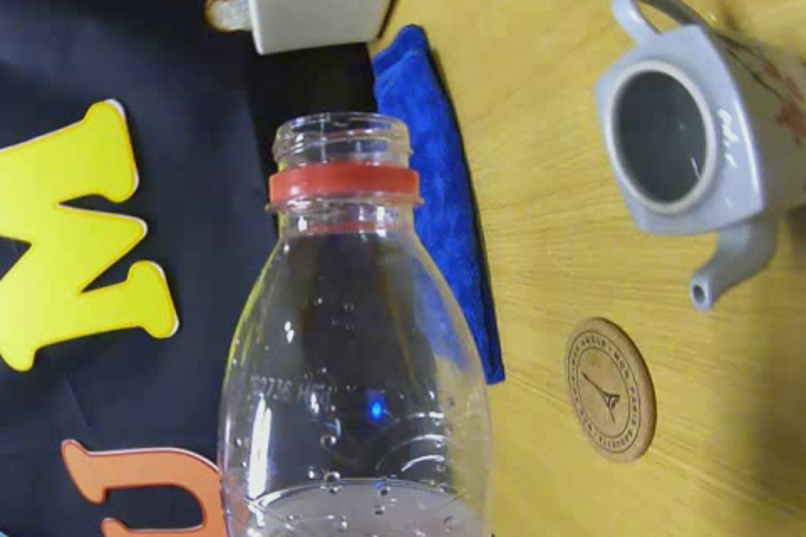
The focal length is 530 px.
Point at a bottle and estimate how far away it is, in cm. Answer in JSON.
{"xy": [352, 464], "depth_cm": 9.3}
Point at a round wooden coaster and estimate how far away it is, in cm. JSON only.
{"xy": [607, 371], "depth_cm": 35.9}
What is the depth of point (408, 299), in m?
0.100
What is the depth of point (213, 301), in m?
0.604
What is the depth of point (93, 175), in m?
0.550
